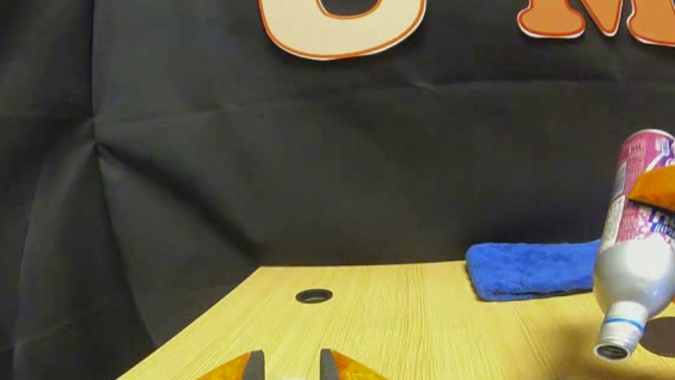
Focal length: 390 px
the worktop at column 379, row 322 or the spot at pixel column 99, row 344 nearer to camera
worktop at column 379, row 322
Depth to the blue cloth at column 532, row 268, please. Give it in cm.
51.4
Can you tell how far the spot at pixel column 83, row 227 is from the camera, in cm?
54.2
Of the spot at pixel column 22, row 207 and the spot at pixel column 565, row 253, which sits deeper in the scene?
spot at pixel column 565, row 253
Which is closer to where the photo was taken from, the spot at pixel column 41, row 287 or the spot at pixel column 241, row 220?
spot at pixel column 41, row 287
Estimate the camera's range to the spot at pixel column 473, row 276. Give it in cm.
55.2
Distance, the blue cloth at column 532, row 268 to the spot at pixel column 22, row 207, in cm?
77.2
